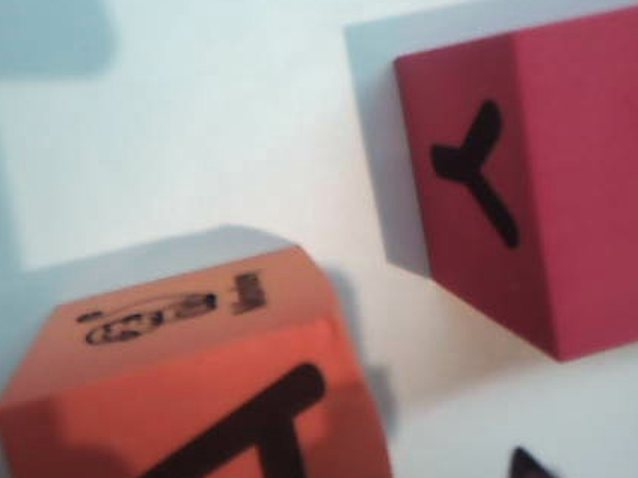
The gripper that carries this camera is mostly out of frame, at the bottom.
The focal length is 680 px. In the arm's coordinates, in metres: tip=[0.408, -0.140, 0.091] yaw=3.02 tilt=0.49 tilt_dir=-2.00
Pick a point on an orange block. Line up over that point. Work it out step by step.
Orange block: at (189, 415)
Spot straight below the gripper: (237, 472)
Error right in the picture: about -0.007 m
Error up in the picture: about 0.008 m
Picture right, in the arm's axes = (cos(yaw), sin(yaw)) = (cos(3.02), sin(3.02)) = (-0.993, 0.121)
Picture up, in the arm's axes = (-sin(yaw), cos(yaw)) = (-0.121, -0.993)
Move = error right * picture right + error up * picture up = -0.007 * (-0.993, 0.121) + 0.008 * (-0.121, -0.993) = (0.006, -0.009) m
Goal = tip + move = (0.408, -0.140) + (0.006, -0.009) = (0.414, -0.149) m
Length of the move = sqrt(0.006^2 + (-0.009)^2) = 0.011 m
Lined up before moving (within 0.02 m)? 0.011 < 0.02, so yes
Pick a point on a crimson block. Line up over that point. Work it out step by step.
Crimson block: at (595, 151)
Spot straight below the gripper: (237, 472)
Error right in the picture: about 0.050 m
Error up in the picture: about 0.045 m
Picture right, in the arm's axes = (cos(yaw), sin(yaw)) = (cos(3.02), sin(3.02)) = (-0.993, 0.121)
Picture up, in the arm's axes = (-sin(yaw), cos(yaw)) = (-0.121, -0.993)
Move = error right * picture right + error up * picture up = 0.050 * (-0.993, 0.121) + 0.045 * (-0.121, -0.993) = (-0.055, -0.039) m
Goal = tip + move = (0.408, -0.140) + (-0.055, -0.039) = (0.353, -0.179) m
Length of the move = sqrt((-0.055)^2 + (-0.039)^2) = 0.067 m
Lined up before moving (within 0.02 m)? 0.067 >= 0.02, so no
